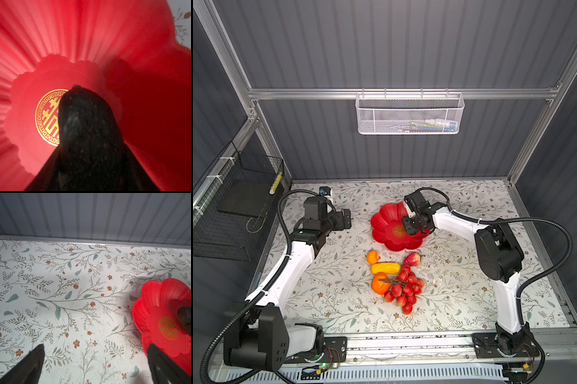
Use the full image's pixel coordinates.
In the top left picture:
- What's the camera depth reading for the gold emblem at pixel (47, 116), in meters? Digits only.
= 0.134
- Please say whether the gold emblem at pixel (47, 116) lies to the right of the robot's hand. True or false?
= false
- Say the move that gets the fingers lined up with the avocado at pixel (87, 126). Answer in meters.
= left by 0.002 / up by 0.036
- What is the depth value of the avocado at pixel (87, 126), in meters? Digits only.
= 0.067
